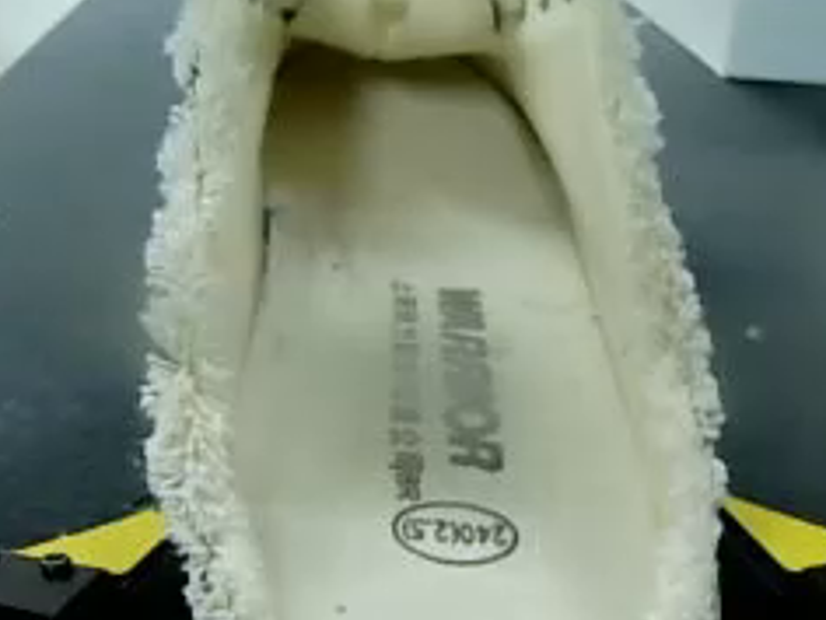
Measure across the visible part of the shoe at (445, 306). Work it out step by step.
Physical span ≈ 7.5 cm
Opposite edges: (140, 322), (696, 293)
Span in pixels = √((696 − 140)² + (322 − 293)²) = 557 px
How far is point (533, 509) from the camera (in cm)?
10.1
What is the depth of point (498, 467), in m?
0.107
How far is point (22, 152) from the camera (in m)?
0.246
